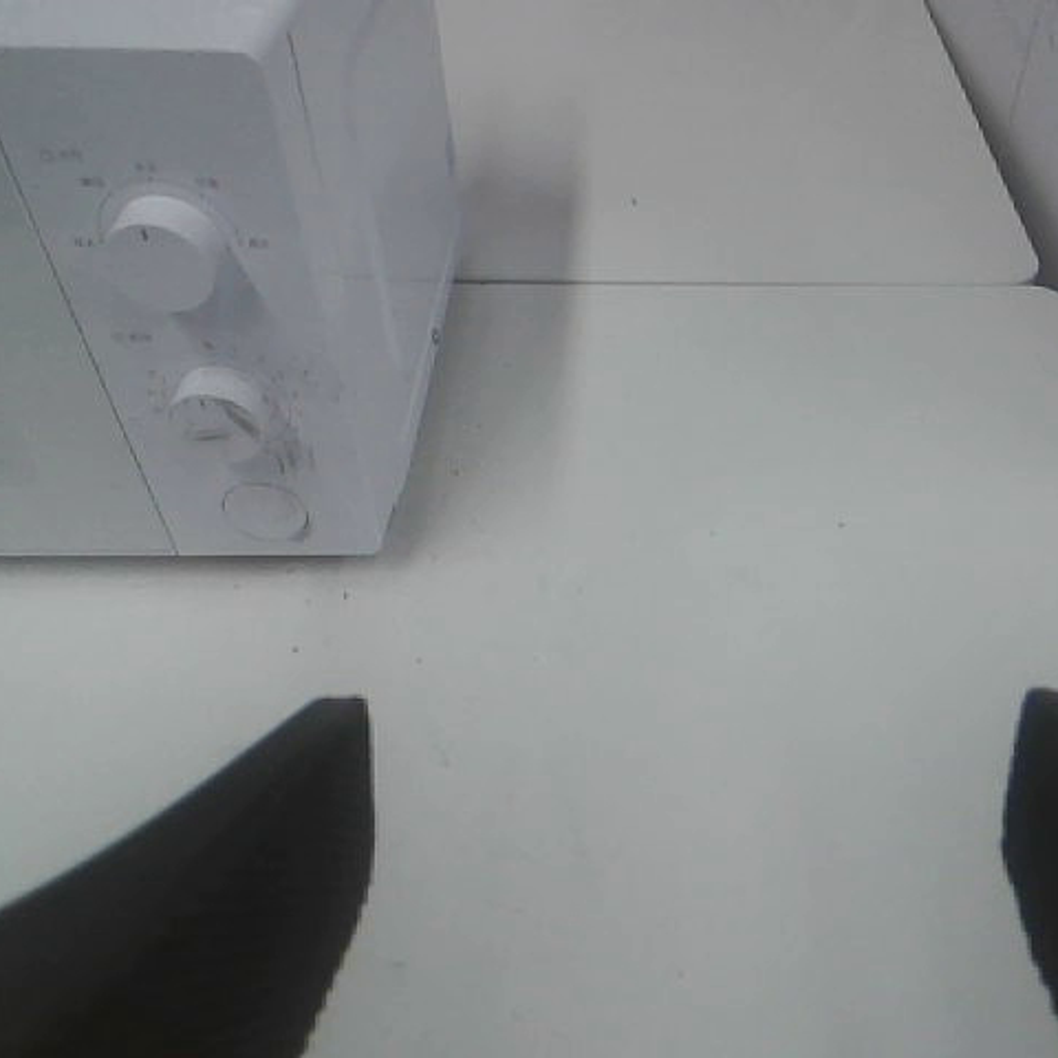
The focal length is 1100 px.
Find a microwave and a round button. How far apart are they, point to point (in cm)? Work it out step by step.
Microwave: at (223, 175), depth ~ 37.9 cm
Round button: at (166, 252), depth ~ 38.0 cm
Gap in the image plane ~ 3.3 cm
Depth gap = 38.0 - 37.9 = 0.1 cm
Straight-line distance = sqrt(gap in the image plane**2 + depth gap**2) = sqrt(3.3**2 + 0.1**2) = 3.3 cm
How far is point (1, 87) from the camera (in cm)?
35.5
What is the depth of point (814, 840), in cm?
42.8
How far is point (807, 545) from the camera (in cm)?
54.3
